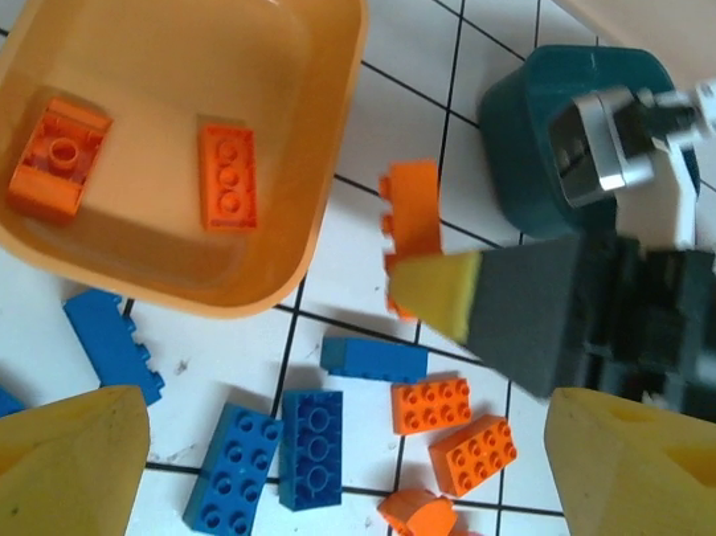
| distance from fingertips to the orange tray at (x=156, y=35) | 294 mm |
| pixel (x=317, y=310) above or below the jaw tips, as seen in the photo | above |
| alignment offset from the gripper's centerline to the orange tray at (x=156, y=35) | left: 115 mm, then up: 33 mm |
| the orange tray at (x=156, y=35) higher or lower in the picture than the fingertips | higher |
